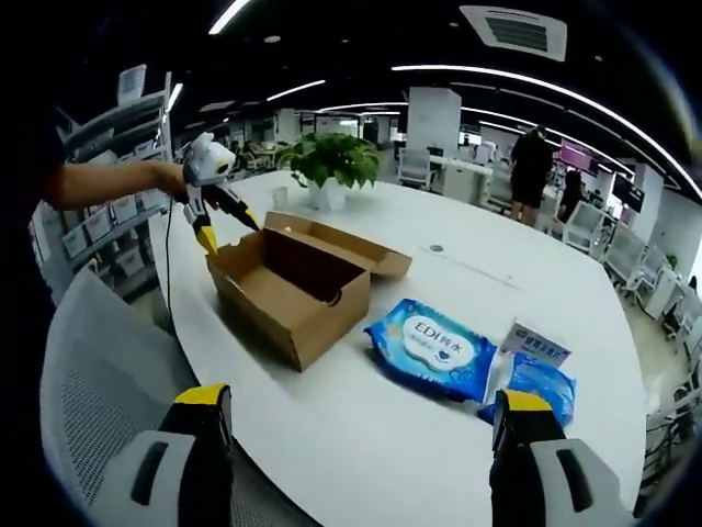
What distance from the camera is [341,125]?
5256 millimetres

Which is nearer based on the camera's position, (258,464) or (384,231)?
(258,464)

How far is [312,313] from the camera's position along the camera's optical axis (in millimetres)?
268

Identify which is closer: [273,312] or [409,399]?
[409,399]

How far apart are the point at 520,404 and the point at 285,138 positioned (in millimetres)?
6890

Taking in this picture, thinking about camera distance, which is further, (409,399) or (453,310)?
(453,310)

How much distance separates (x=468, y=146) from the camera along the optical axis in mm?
4455

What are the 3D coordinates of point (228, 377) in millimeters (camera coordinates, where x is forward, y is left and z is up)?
(275, 192, -137)

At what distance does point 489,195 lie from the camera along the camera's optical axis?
2.66 meters

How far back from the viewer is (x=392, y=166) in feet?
14.86

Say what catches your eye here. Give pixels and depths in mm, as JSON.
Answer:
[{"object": "worktop", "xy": [362, 439], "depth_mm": 224}]

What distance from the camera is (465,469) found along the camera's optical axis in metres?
0.18

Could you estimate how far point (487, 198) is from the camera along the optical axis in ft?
8.94

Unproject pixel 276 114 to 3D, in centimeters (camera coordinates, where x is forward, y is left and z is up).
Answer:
(491.2, 236.5, 466.6)

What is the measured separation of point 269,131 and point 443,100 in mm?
4634

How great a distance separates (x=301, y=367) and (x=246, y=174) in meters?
5.58

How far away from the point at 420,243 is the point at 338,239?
0.23 metres

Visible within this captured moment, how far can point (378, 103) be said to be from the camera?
4.76 metres
